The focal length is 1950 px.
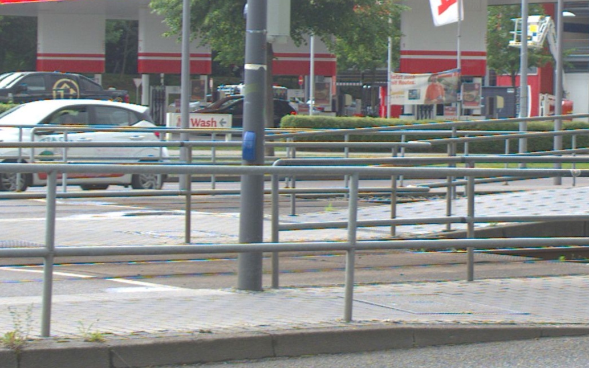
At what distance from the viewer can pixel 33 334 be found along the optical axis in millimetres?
10005

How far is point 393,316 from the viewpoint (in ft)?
39.2

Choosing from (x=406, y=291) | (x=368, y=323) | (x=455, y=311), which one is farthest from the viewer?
(x=406, y=291)

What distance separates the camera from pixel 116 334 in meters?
10.5

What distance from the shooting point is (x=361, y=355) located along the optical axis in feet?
35.0

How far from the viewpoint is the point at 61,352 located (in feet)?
32.0

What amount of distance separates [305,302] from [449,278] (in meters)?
2.25

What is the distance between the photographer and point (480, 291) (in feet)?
44.5

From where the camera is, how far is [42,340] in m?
9.97

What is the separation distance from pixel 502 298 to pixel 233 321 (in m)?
2.71

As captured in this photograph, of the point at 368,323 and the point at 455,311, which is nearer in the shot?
the point at 368,323

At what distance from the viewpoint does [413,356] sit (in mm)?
10854

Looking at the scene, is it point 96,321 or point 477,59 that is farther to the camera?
point 477,59

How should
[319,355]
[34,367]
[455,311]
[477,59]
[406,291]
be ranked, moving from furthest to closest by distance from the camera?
[477,59]
[406,291]
[455,311]
[319,355]
[34,367]

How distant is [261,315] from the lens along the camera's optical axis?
38.3 feet

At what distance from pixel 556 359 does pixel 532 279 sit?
11.5 ft

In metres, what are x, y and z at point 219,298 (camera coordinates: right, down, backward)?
(-0.48, 0.72, -12.42)

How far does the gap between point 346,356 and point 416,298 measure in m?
2.58

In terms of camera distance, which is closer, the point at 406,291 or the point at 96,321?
the point at 96,321

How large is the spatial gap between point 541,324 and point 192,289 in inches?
97.8

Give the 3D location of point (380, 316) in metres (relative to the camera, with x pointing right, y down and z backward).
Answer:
(0.52, 0.79, -11.82)

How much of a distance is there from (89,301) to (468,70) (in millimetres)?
55333

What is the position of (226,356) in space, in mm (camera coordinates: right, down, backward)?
(-356, 892, -10160)
